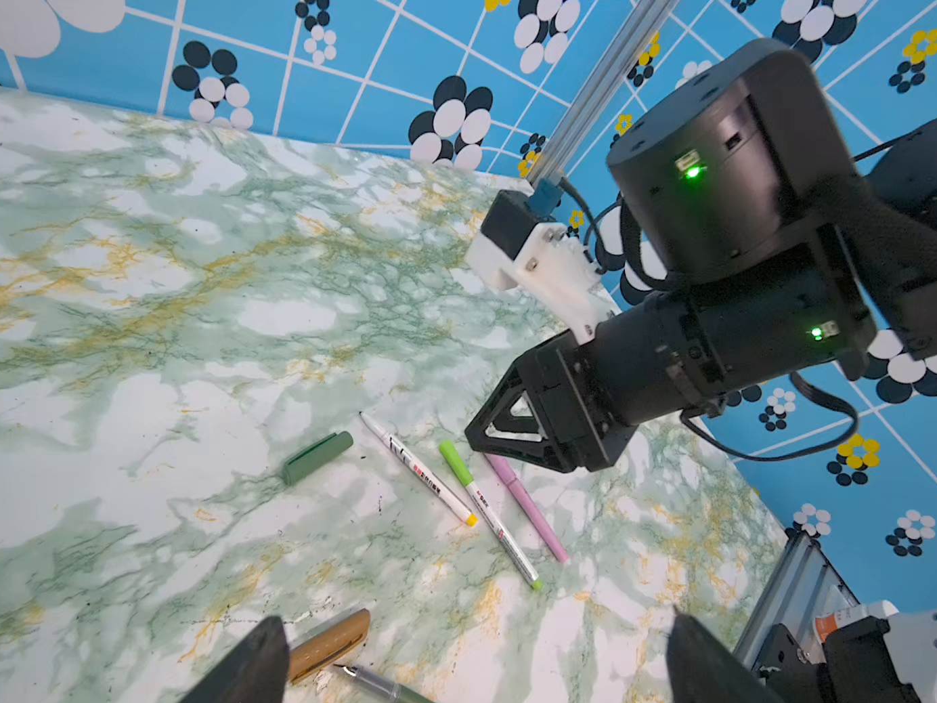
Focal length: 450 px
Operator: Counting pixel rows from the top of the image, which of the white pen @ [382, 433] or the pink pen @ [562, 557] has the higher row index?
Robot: the pink pen
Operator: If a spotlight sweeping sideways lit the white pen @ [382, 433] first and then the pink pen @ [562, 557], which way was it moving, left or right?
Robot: right
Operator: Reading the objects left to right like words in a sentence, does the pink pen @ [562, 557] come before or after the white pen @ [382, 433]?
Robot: after
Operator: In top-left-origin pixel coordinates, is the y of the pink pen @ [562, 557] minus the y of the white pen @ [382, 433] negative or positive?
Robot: positive
